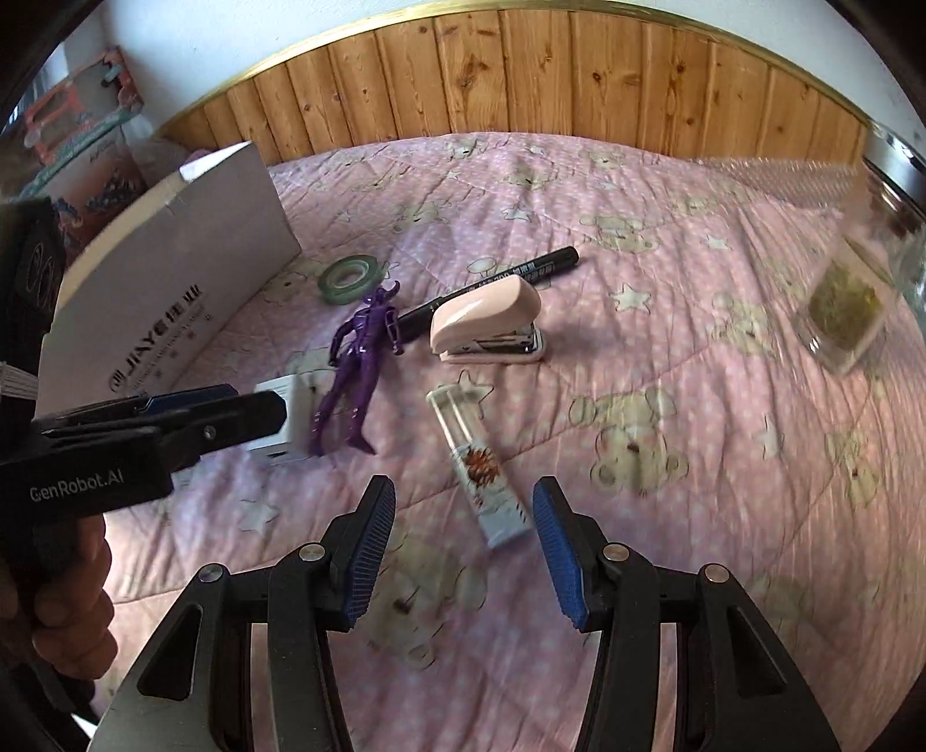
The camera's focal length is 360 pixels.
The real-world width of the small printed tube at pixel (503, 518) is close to 1.9 centimeters.
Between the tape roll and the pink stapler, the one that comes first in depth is the pink stapler.
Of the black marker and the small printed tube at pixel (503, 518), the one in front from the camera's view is the small printed tube.
